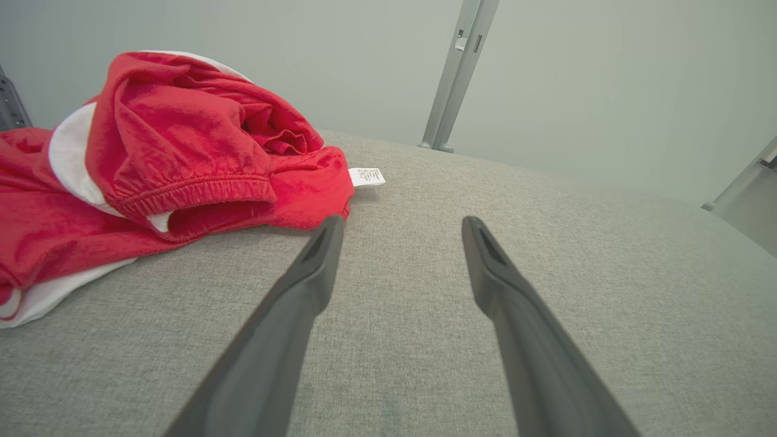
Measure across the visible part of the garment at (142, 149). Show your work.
Physical span: about 12.1 cm
Opposite edges: (113, 60), (174, 248)
Span in the image = sqrt((174 - 113)^2 + (248 - 60)^2) = 198 px
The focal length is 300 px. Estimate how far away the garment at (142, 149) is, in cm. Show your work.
Distance = focal length * physical span / span in the image = 300 * 12.1 / 198 = 18.3 cm
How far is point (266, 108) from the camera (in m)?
0.262
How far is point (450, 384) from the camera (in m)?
0.175
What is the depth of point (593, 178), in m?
0.858
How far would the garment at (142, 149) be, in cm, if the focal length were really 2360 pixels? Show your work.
Distance = focal length * physical span / span in the image = 2360 * 12.1 / 198 = 144.2 cm
